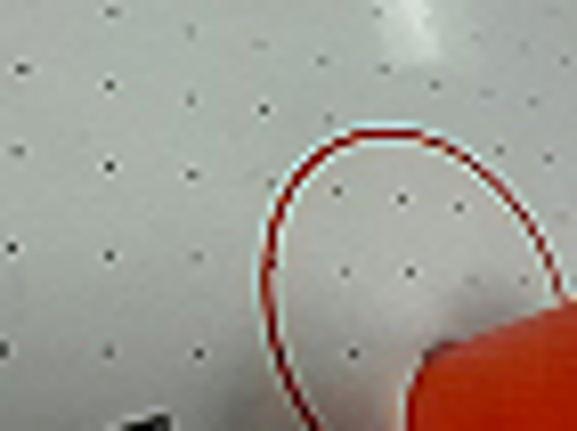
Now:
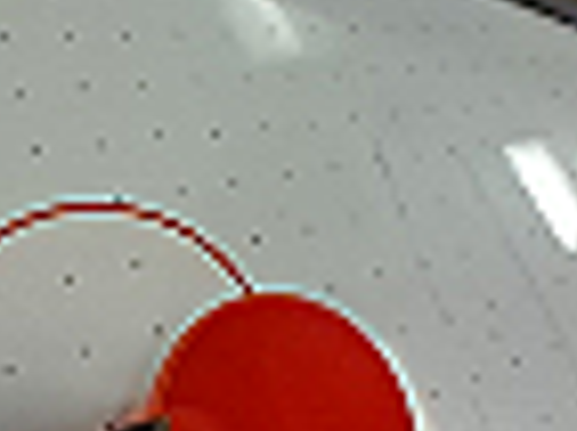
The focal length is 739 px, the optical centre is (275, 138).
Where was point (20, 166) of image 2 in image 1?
[370, 80]
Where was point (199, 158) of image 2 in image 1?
[517, 123]
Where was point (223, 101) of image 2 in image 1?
[543, 75]
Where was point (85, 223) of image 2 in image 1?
[420, 153]
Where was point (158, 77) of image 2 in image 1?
[490, 33]
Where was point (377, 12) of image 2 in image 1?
out of view
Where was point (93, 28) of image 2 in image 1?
out of view
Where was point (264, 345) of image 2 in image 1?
out of view
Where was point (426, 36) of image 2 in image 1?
out of view
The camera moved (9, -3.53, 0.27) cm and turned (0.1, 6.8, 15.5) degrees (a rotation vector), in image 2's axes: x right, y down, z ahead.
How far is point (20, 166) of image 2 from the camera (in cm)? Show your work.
Match in image 1: (370, 80)
Lens distortion: small
Without the rotation = (370, 80) rotated by (-0.1, -6.8, -15.5) degrees = (264, 70)
Parallax in x = 264 - 20 = 244 px
Pixels from centre = 264 - 275 = -11 px
Depth = (focal length * move right - pixels from centre * move ahead) / parallax = (739 * 9 - (-11) * 0.27) / 244 = (6651 - (-2.97)) / 244 = 6653.97 / 244 = 27.3 cm
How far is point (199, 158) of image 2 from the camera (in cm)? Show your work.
Match in image 1: (517, 123)
Lens distortion: small
Without the rotation = (517, 123) rotated by (-0.1, -6.8, -15.5) degrees = (412, 74)
Parallax in x = 412 - 199 = 213 px
Pixels from centre = 412 - 275 = 137 px
Depth = (focal length * move right - pixels from centre * move ahead) / parallax = (739 * 9 - 137 * 0.27) / 213 = (6651 - 36.99) / 213 = 6614.01 / 213 = 31.1 cm
